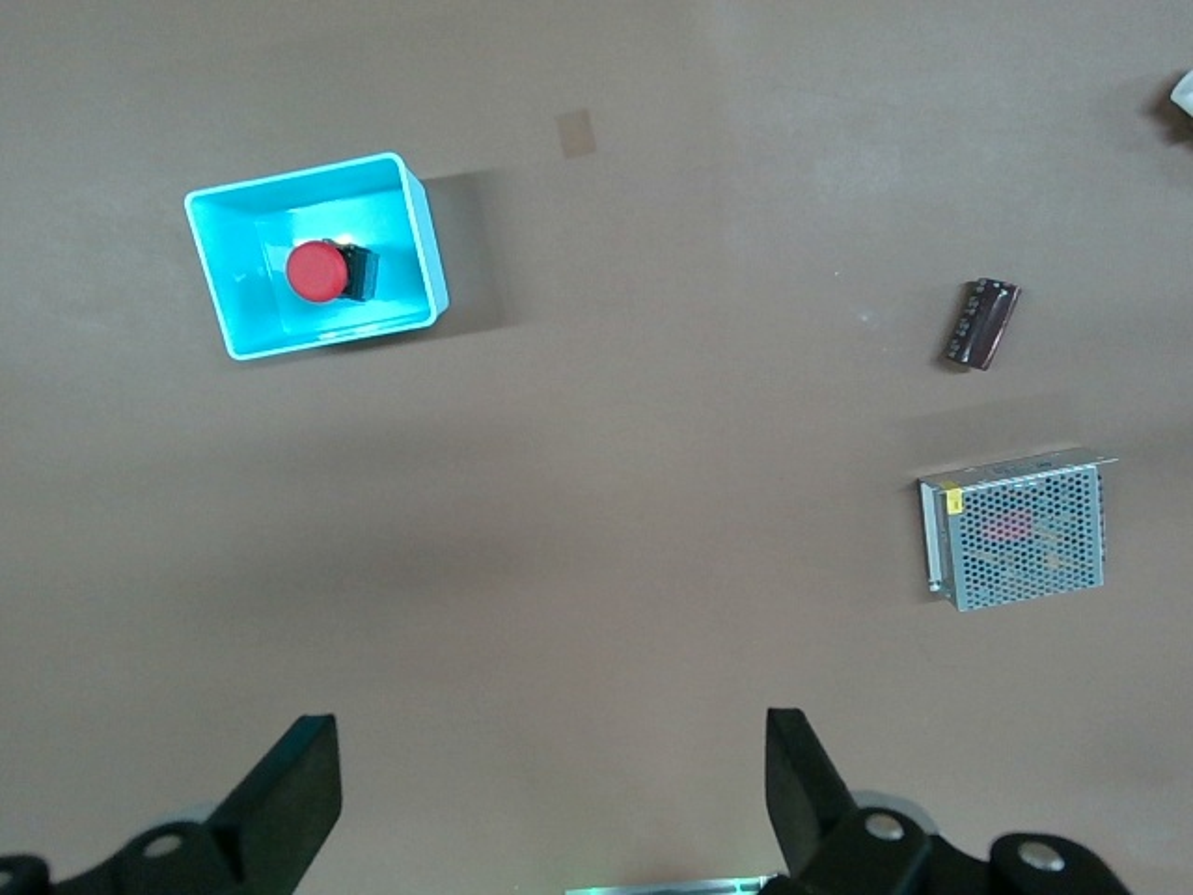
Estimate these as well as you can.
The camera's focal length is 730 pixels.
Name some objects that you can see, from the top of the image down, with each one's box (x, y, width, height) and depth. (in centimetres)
blue plastic bin: [185, 153, 264, 207], 50.6 cm
metal power supply: [919, 448, 194, 164], 53.3 cm

